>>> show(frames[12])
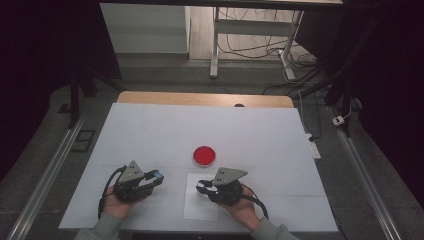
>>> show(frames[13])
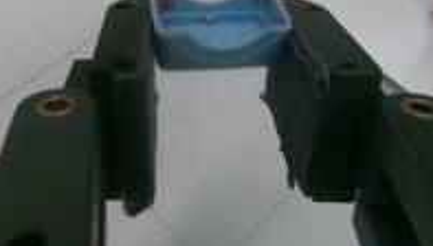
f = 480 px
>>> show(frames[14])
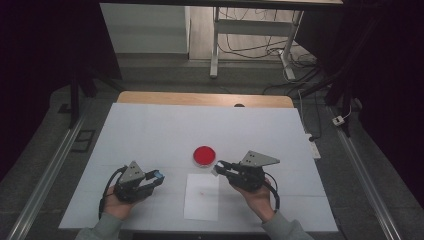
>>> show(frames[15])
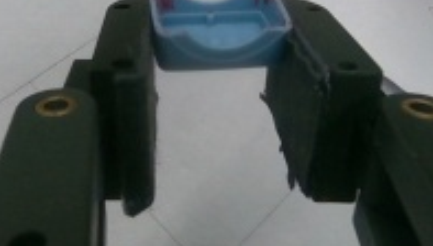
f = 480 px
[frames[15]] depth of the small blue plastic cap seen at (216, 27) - 82mm.
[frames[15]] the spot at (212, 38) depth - 81mm.
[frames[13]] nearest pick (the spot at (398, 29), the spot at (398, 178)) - The spot at (398, 178).
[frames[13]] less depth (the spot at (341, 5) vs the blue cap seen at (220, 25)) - The blue cap seen at (220, 25).
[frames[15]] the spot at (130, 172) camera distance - 80mm.
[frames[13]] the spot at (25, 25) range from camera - 180mm.
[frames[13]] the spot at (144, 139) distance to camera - 80mm.
